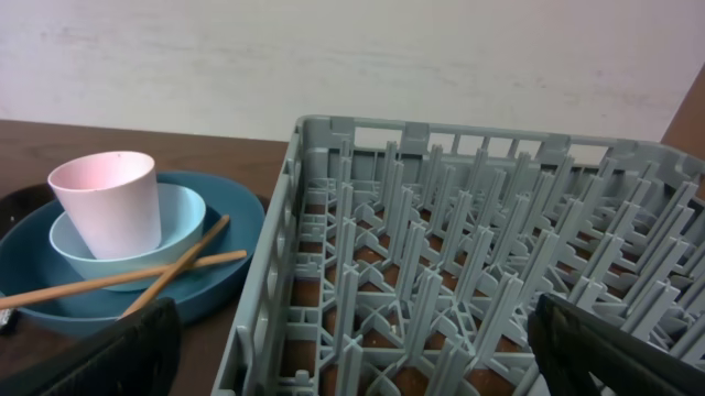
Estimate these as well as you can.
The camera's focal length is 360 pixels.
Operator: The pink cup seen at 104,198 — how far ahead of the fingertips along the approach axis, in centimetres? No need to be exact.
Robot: 18
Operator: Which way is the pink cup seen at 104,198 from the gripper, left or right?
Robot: left
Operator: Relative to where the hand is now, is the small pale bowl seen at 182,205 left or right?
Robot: left
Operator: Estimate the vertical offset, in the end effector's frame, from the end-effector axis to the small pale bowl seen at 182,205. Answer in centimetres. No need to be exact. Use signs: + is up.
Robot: -9
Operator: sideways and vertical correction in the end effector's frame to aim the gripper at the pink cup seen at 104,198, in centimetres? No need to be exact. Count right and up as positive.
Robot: (-19, -4)
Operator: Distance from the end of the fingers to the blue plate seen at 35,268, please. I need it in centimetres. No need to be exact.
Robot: 32
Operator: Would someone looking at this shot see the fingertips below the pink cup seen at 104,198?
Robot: Yes
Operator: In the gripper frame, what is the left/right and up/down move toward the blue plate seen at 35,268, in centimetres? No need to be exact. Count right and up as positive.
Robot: (-25, -10)
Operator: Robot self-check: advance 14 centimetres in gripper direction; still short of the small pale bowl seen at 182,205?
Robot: Yes
